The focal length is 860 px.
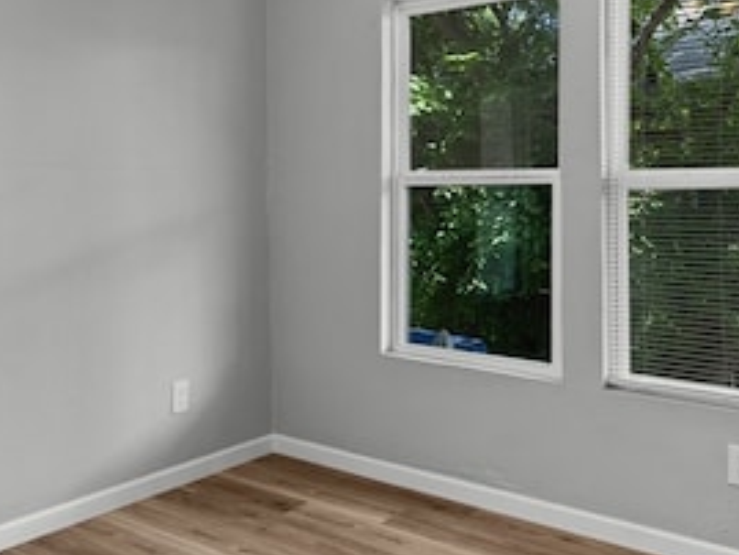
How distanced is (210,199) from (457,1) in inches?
51.7

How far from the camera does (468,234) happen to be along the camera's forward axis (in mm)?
3452

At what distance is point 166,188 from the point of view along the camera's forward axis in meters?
3.42

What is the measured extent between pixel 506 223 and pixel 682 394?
0.89 metres

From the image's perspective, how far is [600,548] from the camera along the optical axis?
301cm

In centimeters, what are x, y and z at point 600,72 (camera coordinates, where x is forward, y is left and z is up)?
(296, -81, 72)

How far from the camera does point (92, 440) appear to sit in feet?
10.5

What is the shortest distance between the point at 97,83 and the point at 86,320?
87 centimetres

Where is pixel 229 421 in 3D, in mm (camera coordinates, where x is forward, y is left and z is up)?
(3795, 614, -617)

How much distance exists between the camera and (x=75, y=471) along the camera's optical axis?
3.16m

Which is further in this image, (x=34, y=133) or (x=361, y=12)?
(x=361, y=12)

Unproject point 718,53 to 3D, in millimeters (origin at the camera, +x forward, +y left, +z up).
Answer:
(2760, -1134, 735)

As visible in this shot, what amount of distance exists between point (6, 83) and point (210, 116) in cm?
95

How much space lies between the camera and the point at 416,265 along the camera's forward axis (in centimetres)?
361

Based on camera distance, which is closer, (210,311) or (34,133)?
(34,133)

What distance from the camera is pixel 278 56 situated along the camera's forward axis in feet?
12.5

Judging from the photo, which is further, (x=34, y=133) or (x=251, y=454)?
(x=251, y=454)

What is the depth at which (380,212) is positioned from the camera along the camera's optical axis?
11.7 ft

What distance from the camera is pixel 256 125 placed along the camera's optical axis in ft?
12.5

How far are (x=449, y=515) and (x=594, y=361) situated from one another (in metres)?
0.81

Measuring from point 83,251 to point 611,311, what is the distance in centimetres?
190
